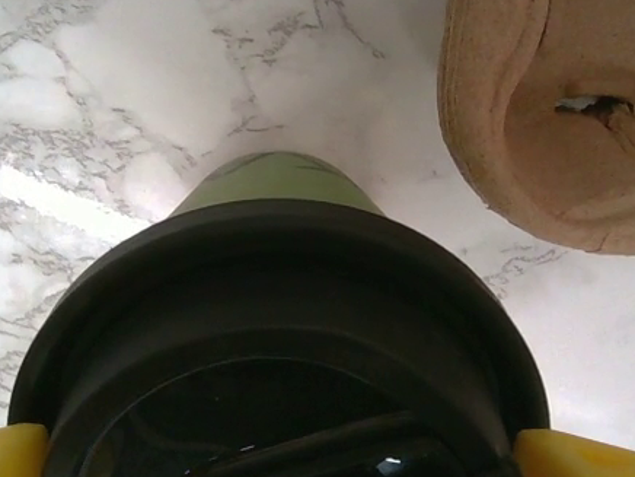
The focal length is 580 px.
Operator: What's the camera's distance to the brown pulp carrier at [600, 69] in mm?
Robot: 165
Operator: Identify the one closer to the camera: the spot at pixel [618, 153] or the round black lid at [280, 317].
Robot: round black lid at [280, 317]
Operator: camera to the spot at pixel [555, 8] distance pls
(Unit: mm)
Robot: 155
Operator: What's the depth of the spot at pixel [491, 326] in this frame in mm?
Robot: 88
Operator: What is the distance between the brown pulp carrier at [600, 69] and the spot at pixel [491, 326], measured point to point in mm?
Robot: 112
